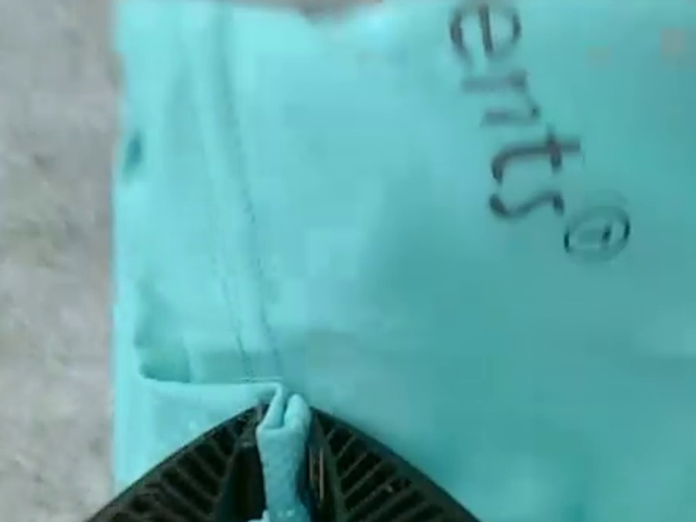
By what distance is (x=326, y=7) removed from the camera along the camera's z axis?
5.38 inches

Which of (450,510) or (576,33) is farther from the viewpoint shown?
(576,33)

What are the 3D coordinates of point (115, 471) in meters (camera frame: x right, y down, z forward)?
(-0.050, 0.046, 0.151)

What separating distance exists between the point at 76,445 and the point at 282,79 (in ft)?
0.292

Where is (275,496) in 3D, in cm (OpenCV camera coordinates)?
(-1.2, 3.9, 11.5)

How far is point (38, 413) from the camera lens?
150 mm

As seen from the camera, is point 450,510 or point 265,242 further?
point 265,242

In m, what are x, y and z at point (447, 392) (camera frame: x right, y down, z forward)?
(0.018, 0.024, 0.132)

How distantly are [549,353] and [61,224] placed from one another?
0.323 feet

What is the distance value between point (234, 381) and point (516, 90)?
0.245 feet

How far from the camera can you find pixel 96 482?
0.499ft

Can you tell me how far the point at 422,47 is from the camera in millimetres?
131

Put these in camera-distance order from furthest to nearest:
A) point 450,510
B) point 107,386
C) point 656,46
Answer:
point 107,386
point 656,46
point 450,510

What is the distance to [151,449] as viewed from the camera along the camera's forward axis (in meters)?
0.142

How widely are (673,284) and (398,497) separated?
64 millimetres

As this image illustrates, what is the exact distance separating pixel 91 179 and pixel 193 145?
0.024 m

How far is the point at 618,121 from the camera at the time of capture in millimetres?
128

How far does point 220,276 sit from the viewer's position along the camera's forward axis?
0.135 meters

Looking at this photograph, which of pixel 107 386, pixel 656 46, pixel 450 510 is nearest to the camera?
pixel 450 510

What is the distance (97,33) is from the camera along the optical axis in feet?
0.456

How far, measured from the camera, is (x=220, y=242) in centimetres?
13.5
